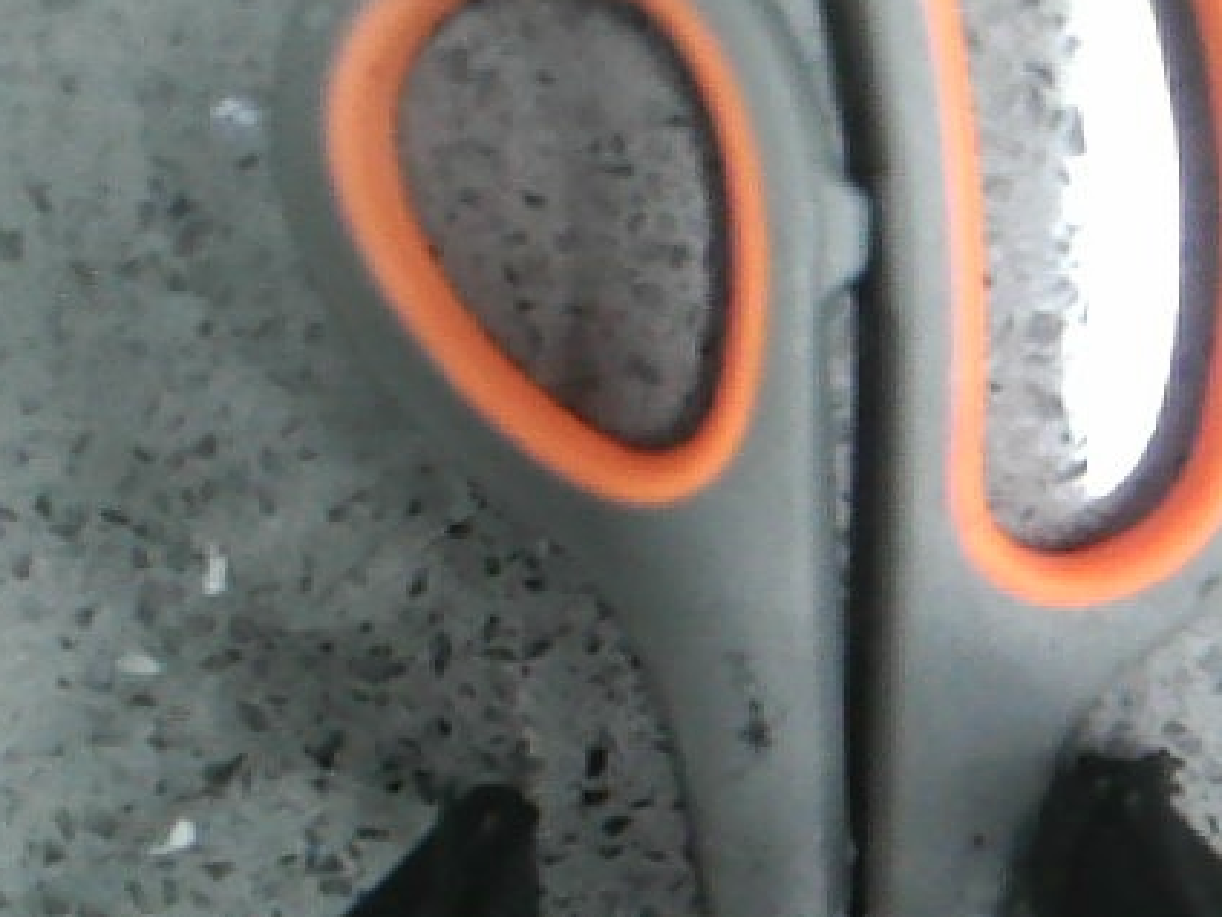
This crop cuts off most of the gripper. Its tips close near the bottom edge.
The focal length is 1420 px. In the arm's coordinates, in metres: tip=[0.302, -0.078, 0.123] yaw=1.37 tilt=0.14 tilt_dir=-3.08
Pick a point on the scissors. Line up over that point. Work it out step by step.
Scissors: pixel (779, 546)
Where the gripper would land: (810, 887)
Gap right in the image: about -0.004 m
Gap up in the image: about 0.029 m
Image right, in the arm's axes = (cos(yaw), sin(yaw)) = (cos(1.37), sin(1.37)) = (0.199, 0.980)
Image up, in the arm's axes = (-sin(yaw), cos(yaw)) = (-0.980, 0.199)
Move = gap right * image right + gap up * image up = -0.004 * (0.199, 0.980) + 0.029 * (-0.980, 0.199) = (-0.029, 0.002) m
New position = tip + move = (0.302, -0.078) + (-0.029, 0.002) = (0.273, -0.076) m
Distance to move = sqrt((-0.029)^2 + 0.002^2) = 0.029 m
Lined up already (within 0.02 m)? 0.029 >= 0.02, so no
